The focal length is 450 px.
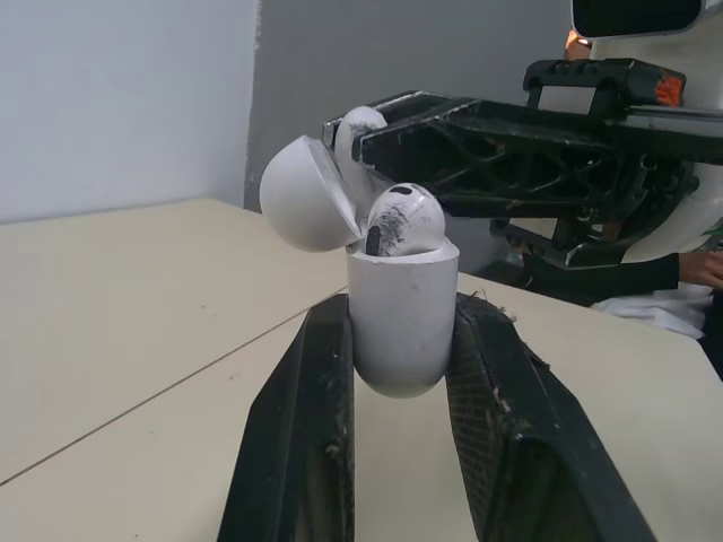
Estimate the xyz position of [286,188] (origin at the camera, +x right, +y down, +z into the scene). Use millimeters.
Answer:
(-13, -14, 76)

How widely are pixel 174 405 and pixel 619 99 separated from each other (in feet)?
0.92

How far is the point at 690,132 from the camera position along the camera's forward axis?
10.3 cm

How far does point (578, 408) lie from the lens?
0.06 m

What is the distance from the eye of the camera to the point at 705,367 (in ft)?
1.52

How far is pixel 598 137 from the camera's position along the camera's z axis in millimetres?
110

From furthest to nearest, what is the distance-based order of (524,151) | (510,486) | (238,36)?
1. (238,36)
2. (524,151)
3. (510,486)

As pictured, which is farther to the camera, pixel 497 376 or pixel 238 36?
pixel 238 36

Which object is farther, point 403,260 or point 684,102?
point 684,102

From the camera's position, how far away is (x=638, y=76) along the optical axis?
109mm

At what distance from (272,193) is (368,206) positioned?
0.79 inches

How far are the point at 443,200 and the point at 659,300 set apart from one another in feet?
3.33

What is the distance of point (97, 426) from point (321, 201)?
0.25 m

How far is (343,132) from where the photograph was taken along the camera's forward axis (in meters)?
0.09

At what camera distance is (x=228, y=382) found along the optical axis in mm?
308

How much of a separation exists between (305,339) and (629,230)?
0.10m

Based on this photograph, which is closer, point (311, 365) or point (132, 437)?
point (311, 365)

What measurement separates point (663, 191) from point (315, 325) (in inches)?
4.01

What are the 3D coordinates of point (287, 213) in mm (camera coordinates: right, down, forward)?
(-13, -10, 77)

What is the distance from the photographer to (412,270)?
2.89 inches

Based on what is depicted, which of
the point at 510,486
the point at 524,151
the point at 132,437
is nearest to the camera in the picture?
the point at 510,486

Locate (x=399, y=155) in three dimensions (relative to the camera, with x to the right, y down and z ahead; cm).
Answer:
(0.7, -2.3, 8.9)

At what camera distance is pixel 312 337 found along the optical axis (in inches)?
3.00
